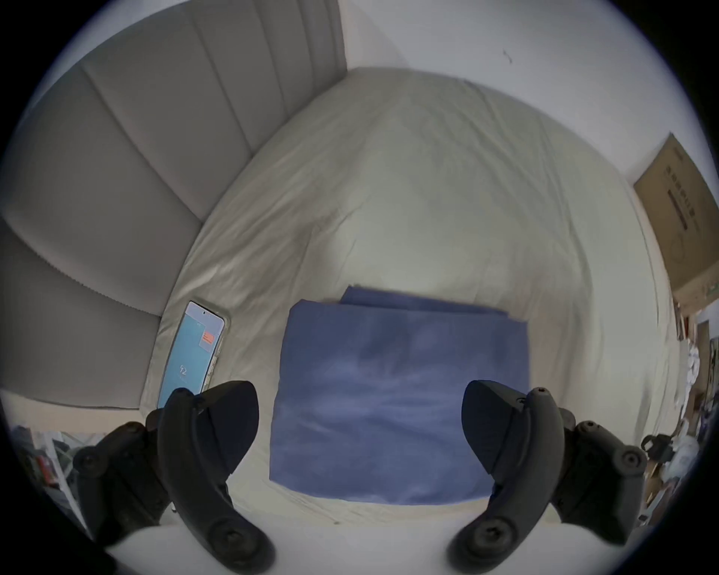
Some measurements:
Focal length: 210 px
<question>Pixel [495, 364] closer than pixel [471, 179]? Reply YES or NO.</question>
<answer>YES.</answer>
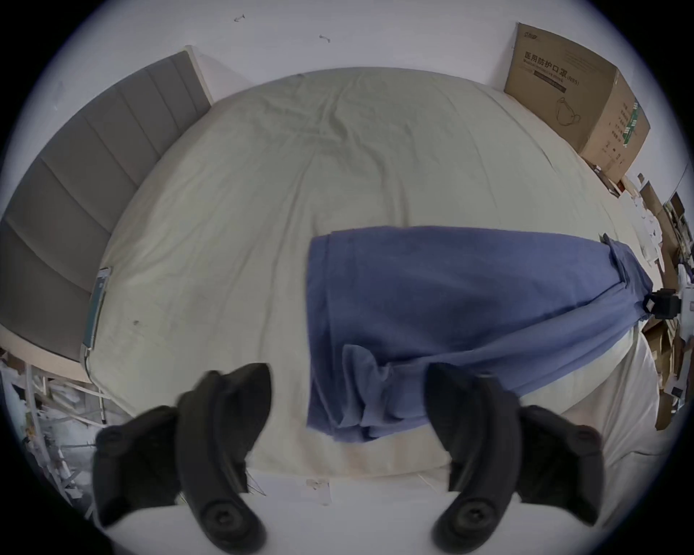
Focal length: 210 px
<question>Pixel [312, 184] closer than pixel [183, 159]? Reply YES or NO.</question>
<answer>YES.</answer>
